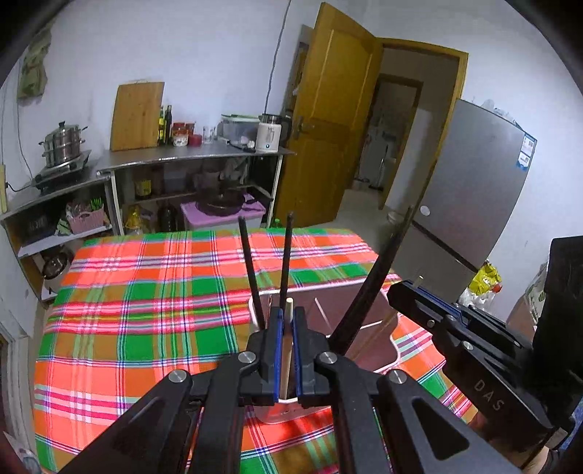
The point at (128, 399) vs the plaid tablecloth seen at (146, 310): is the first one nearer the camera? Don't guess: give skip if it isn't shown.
Yes.

